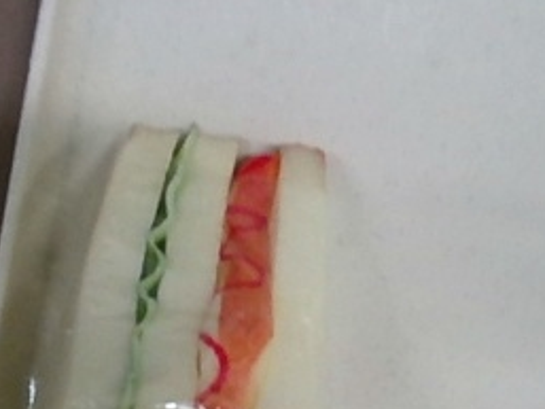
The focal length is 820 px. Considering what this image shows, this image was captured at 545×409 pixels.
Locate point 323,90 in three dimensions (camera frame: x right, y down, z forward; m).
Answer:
(0.012, -0.028, 0.207)

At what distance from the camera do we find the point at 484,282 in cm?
21.9

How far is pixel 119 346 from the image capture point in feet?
0.520

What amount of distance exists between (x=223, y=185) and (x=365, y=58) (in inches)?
1.98

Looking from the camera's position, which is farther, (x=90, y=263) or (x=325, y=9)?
(x=325, y=9)

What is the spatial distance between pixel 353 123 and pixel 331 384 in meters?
0.069

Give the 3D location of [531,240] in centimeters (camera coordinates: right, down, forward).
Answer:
(6.8, 1.0, 21.9)

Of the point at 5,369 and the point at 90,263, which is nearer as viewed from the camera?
the point at 90,263

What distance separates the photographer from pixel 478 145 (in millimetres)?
214

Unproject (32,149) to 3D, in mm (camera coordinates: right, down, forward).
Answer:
(-57, -13, 194)

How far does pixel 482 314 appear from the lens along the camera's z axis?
0.723 feet

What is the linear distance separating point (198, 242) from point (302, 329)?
0.096 feet

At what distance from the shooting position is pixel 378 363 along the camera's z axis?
0.219m

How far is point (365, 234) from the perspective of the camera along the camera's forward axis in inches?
8.38

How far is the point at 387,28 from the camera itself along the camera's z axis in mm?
207

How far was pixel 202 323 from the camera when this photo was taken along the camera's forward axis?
16.5cm

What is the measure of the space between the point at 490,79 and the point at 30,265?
0.408 ft

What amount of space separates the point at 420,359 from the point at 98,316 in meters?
0.096

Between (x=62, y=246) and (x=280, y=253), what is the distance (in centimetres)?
5.9

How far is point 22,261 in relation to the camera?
20.0cm
